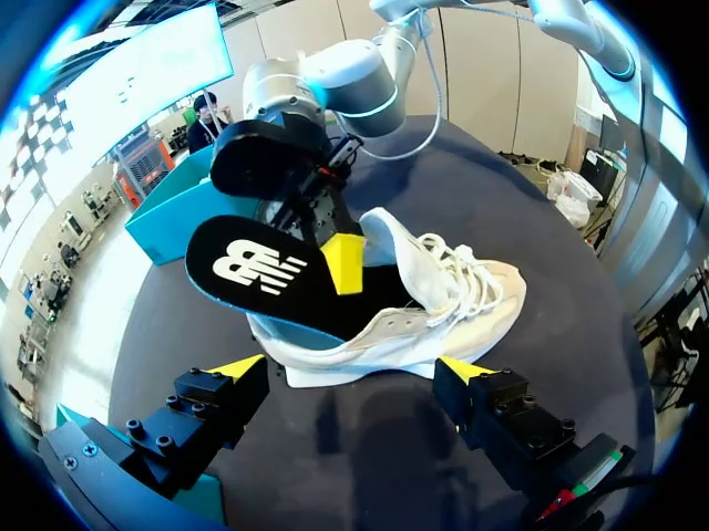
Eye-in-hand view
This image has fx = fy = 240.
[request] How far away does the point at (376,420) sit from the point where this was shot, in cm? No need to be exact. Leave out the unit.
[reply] 20
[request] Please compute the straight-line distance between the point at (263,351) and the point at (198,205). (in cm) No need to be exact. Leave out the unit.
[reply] 28
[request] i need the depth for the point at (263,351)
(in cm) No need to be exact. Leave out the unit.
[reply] 27
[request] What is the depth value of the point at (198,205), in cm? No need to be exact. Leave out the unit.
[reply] 34
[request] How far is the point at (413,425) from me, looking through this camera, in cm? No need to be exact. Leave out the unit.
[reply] 19
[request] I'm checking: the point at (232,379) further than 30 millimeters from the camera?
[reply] yes
